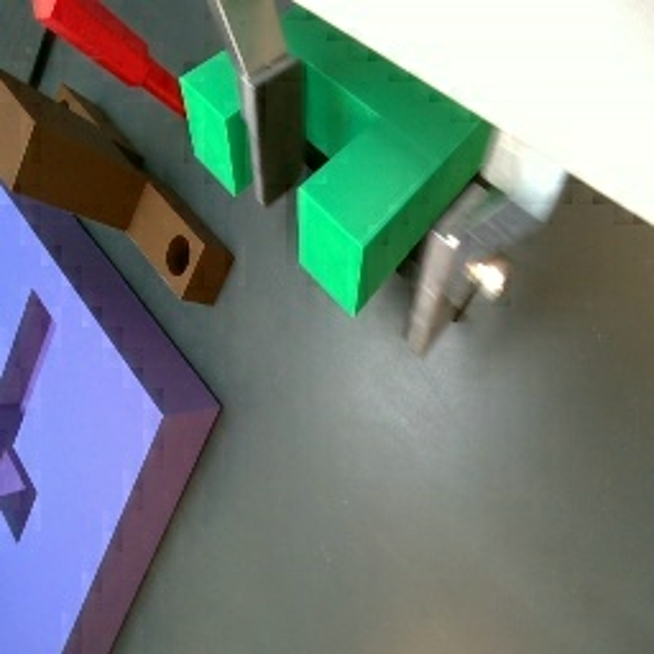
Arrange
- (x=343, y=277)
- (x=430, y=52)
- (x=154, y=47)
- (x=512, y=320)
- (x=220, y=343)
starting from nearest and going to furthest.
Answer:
(x=430, y=52), (x=343, y=277), (x=512, y=320), (x=220, y=343), (x=154, y=47)

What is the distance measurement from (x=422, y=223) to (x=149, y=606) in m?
0.273

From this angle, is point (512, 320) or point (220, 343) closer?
point (512, 320)

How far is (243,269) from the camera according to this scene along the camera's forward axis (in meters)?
0.261

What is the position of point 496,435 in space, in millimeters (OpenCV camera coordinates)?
(87, 39, 196)

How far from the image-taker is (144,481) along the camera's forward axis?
22.8cm

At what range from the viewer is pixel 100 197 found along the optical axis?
0.239 m

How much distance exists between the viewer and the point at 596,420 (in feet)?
0.588

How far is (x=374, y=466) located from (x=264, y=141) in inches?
5.49

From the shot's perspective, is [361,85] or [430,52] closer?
[430,52]

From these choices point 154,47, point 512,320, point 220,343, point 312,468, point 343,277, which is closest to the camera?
point 343,277

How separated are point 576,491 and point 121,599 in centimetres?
28.1

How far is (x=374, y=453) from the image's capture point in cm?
22.1

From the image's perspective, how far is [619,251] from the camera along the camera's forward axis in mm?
178

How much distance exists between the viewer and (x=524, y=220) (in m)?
0.095

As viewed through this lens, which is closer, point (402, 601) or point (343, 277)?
point (343, 277)

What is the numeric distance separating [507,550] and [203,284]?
0.663 ft

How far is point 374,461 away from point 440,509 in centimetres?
3.9

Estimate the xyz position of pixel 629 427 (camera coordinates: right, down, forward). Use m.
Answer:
(0.137, 0.032, 0.174)

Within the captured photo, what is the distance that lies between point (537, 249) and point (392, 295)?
0.239 feet

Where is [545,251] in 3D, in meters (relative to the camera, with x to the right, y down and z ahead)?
(0.108, -0.028, 0.190)

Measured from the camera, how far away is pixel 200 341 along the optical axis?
273 mm

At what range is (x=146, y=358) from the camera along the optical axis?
0.799ft
